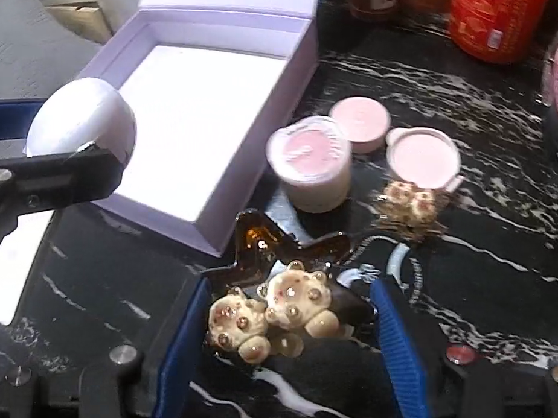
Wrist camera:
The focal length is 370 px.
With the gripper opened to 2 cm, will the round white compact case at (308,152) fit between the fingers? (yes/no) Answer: No
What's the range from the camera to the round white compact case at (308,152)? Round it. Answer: Approximately 25 cm
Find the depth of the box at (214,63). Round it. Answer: Approximately 40 cm
